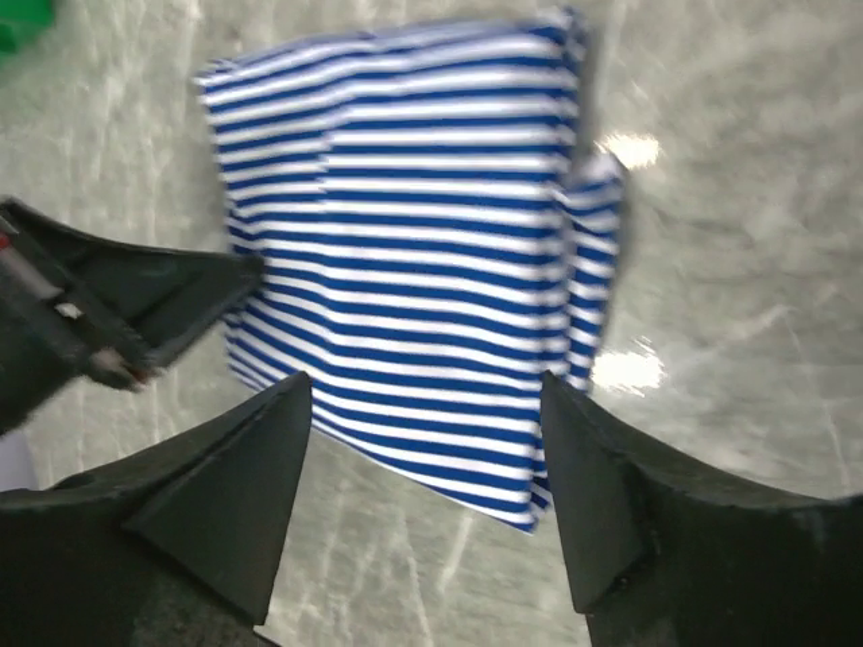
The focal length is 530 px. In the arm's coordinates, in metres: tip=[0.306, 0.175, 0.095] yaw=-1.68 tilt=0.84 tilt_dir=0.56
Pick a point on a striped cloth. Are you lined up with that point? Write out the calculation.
Striped cloth: pixel (394, 162)
Where the gripper would land if lowered straight down: (529, 334)
Gap right in the image ≈ -0.062 m
Gap up in the image ≈ 0.065 m
Image right, in the arm's axes = (cos(yaw), sin(yaw)) = (cos(-1.68), sin(-1.68)) = (-0.109, -0.994)
Image up, in the arm's axes = (-sin(yaw), cos(yaw)) = (0.994, -0.109)
Move = gap right · image right + gap up · image up = -0.062 · (-0.109, -0.994) + 0.065 · (0.994, -0.109) = (0.071, 0.055) m
Goal = tip + move = (0.306, 0.175) + (0.071, 0.055) = (0.377, 0.230) m
Length of the move = √(0.071² + 0.055²) = 0.090 m
Lined up (within 0.02 m)? 0.090 ≥ 0.02, so no
